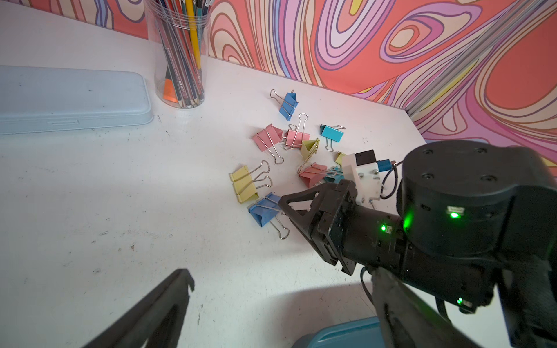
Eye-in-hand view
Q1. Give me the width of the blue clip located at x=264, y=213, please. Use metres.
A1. roughly 0.034 meters

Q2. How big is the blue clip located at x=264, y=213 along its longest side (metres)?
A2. roughly 0.051 meters

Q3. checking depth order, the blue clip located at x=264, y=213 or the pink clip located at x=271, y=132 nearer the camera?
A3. the blue clip

